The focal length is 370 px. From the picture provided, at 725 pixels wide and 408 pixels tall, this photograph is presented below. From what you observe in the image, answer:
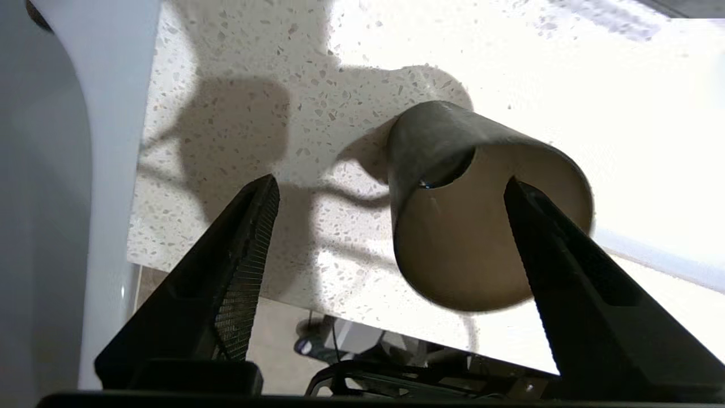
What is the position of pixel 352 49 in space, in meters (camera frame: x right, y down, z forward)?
(-0.006, -0.096, 0.221)

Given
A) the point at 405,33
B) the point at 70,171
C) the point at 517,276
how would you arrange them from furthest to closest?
the point at 70,171 → the point at 405,33 → the point at 517,276

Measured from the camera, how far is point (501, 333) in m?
0.326

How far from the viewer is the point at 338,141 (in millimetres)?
245

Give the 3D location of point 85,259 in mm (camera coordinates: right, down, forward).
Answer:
(-383, 70, 510)

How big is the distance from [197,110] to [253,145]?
39mm

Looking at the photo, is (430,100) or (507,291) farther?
(430,100)

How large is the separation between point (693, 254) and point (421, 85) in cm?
27.9

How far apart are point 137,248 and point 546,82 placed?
0.306 metres

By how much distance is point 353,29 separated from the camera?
21.7cm

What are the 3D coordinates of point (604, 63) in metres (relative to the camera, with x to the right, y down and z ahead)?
(0.157, -0.094, 0.236)

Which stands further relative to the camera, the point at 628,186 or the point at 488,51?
the point at 628,186

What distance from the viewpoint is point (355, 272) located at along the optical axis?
29.0 cm

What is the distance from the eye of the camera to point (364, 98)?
0.769ft

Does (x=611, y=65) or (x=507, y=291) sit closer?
(x=507, y=291)

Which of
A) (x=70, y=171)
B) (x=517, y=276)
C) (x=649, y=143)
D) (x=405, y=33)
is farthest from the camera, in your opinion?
(x=70, y=171)

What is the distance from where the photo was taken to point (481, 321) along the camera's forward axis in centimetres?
31.9

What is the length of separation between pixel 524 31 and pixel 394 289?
0.667 feet

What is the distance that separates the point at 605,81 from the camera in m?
0.241

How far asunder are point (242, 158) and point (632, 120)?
270 millimetres

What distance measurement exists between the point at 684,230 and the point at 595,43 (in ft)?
0.590

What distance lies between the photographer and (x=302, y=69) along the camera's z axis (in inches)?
8.83

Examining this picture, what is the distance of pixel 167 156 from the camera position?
0.241 meters
